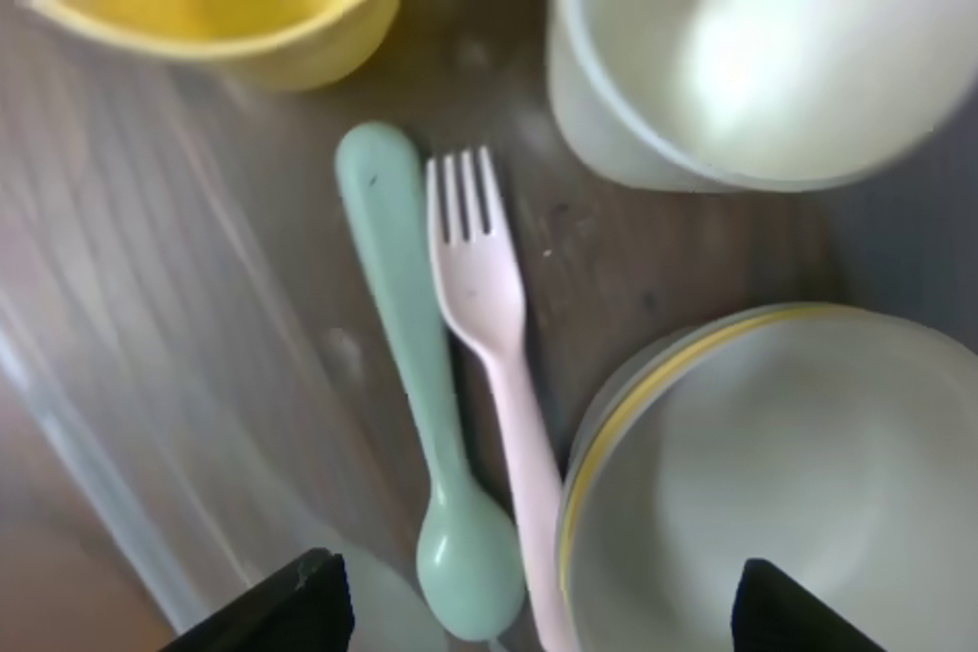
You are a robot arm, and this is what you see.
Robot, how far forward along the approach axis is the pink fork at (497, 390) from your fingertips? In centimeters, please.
Roughly 10.5 cm
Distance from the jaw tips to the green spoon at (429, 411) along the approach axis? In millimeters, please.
Roughly 102 mm
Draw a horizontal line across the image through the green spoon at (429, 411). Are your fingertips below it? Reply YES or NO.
YES
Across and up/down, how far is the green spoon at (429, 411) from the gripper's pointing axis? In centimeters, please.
Left by 3.1 cm, then down by 2.3 cm
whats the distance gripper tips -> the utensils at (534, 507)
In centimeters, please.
Roughly 10.5 cm
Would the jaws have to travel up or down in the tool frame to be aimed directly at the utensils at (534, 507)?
Down
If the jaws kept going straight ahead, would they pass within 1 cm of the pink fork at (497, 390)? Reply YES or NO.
NO
